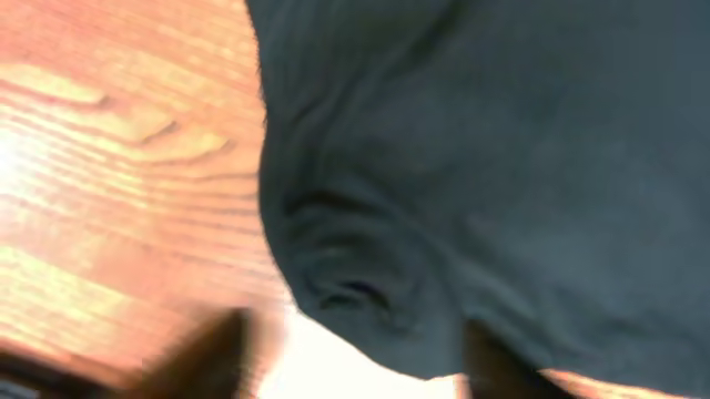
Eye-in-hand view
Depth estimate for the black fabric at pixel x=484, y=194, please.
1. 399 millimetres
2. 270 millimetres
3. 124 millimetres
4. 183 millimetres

4

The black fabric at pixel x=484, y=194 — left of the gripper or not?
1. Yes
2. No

2

